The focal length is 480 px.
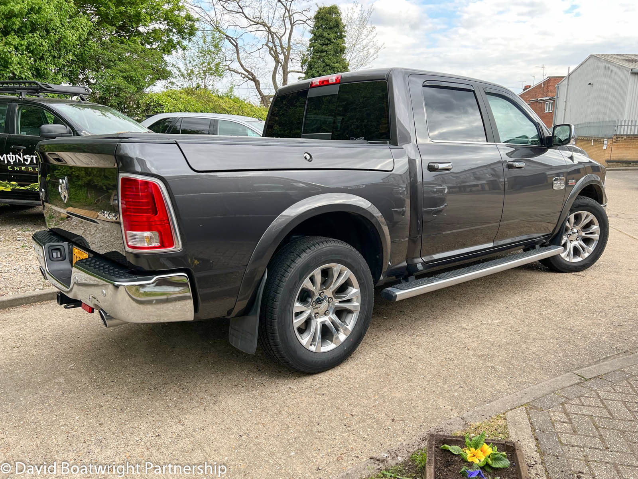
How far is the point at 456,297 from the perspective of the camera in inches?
182

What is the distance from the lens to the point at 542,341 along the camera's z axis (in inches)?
141

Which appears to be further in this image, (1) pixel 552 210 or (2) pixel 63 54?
(2) pixel 63 54

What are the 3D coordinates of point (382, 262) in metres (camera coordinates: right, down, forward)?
(0.45, 0.16, 3.40)

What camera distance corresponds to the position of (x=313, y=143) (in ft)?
9.79

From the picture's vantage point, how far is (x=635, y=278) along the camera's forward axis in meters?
5.18

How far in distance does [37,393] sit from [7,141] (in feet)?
17.5

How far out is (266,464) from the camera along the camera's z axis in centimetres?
228

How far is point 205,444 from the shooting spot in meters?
2.42

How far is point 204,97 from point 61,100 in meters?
10.5

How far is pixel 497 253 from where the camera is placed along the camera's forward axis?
435 cm

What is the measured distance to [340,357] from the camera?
315cm

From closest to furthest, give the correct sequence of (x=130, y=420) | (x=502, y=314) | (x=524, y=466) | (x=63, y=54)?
1. (x=524, y=466)
2. (x=130, y=420)
3. (x=502, y=314)
4. (x=63, y=54)

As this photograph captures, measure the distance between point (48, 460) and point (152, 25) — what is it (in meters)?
22.5

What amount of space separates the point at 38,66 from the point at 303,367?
11.5 meters

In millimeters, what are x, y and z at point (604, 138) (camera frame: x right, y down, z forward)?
(14952, -5297, 25141)

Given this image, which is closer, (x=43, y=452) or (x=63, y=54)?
(x=43, y=452)

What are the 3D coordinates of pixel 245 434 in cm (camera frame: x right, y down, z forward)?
(-38, 102, 250)

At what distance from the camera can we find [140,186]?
7.57 ft

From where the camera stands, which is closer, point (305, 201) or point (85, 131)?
point (305, 201)

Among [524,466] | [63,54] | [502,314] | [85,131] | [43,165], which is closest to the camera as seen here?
[524,466]

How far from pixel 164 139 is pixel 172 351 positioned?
167 centimetres

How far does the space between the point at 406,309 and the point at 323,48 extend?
2542 cm
